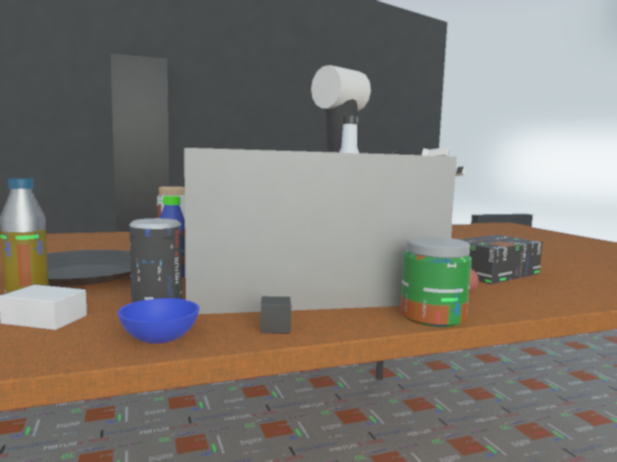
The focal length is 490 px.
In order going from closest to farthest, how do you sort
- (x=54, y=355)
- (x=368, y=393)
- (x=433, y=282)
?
(x=54, y=355) → (x=433, y=282) → (x=368, y=393)

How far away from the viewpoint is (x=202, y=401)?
5.518 feet

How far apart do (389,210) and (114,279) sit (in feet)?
1.533

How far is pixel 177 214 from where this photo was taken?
82.7 cm

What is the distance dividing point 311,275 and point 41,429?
1271 mm

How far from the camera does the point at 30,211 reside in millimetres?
660

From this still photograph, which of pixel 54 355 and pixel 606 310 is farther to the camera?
pixel 606 310

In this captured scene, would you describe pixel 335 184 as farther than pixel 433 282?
Yes

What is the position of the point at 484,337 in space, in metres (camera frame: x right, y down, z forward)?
(0.232, 0.140, 0.641)

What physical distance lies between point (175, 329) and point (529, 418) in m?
1.508

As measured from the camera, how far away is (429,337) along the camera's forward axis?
0.610 metres

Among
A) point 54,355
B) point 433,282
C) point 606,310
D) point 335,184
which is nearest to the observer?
point 54,355

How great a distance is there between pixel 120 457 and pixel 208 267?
3.290 feet

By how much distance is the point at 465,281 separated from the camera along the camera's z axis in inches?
24.61

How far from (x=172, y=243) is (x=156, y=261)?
0.031 m

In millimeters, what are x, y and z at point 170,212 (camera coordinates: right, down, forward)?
(-234, -32, 822)

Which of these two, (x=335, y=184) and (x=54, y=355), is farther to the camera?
(x=335, y=184)

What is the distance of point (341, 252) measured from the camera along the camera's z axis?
2.247ft

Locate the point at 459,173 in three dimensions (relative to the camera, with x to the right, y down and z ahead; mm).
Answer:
(313, -119, 1009)

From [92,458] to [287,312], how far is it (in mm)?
1100

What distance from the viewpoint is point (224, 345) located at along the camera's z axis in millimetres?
549

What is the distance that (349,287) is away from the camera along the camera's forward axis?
0.695 metres

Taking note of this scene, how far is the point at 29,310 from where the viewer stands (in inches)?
23.03
